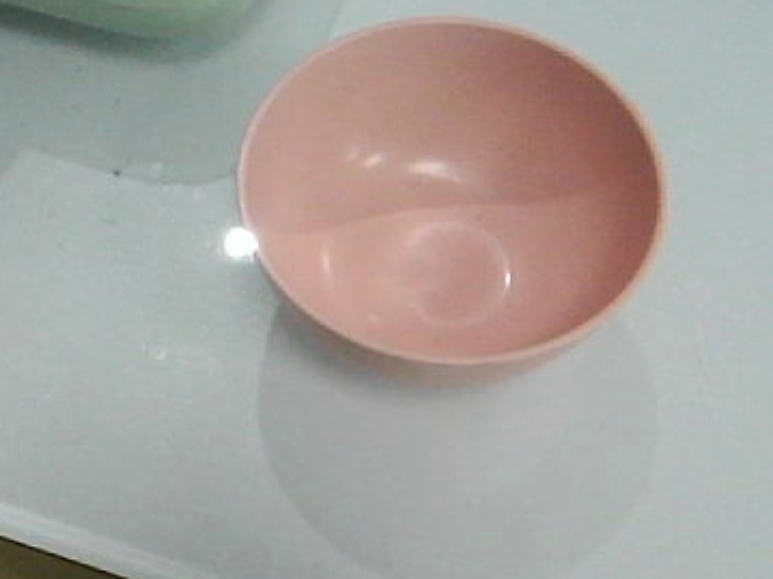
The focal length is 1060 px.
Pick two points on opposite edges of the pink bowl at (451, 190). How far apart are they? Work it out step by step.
True size ≈ 13.6 cm
Opposite edges: (240, 191), (659, 191)
Size in pixels = 659 - 240 = 419 px
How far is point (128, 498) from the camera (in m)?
0.353
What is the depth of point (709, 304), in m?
0.384
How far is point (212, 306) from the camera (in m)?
0.386
